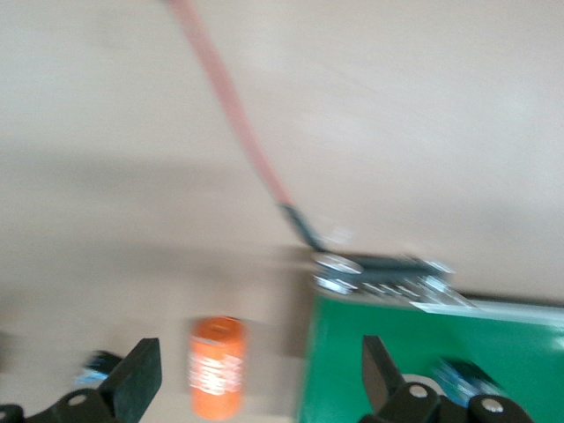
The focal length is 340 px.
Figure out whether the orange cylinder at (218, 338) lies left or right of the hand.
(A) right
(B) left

B

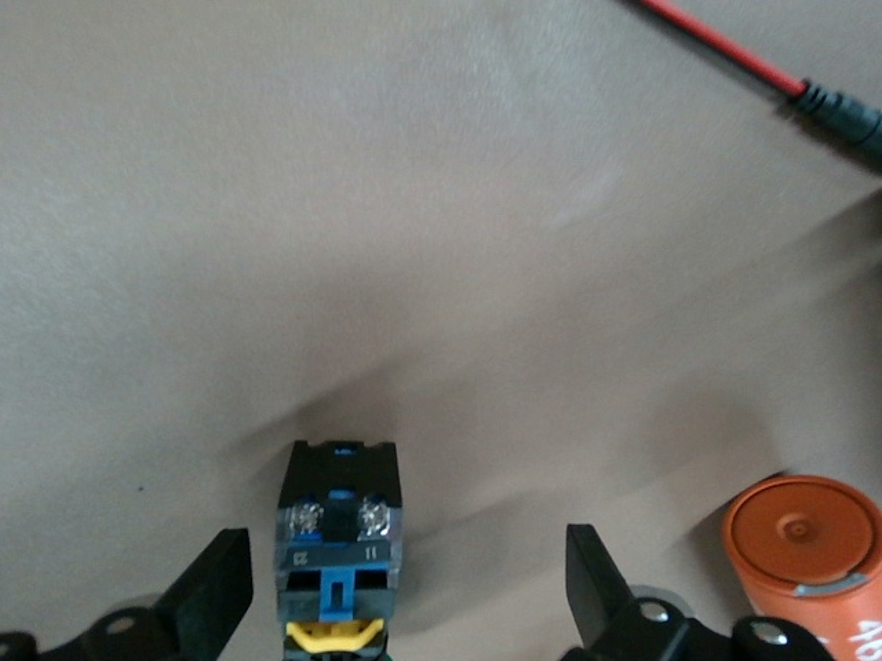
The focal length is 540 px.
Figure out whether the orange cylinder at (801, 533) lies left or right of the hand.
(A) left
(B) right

B

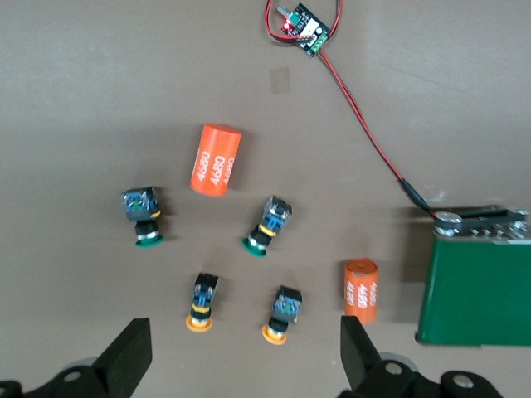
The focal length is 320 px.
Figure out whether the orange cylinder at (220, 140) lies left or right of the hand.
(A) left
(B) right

A

